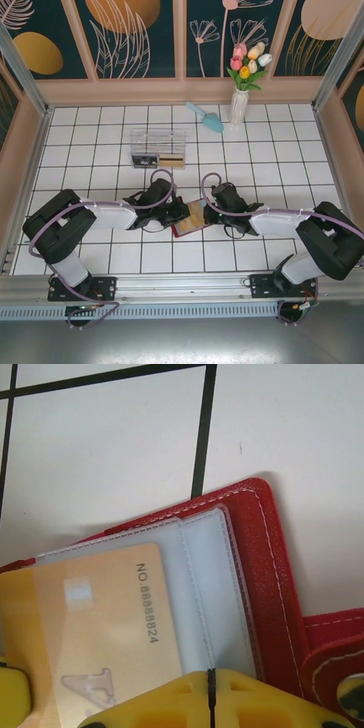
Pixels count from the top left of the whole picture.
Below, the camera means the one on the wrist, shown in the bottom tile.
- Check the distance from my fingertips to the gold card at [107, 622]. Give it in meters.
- 0.037 m
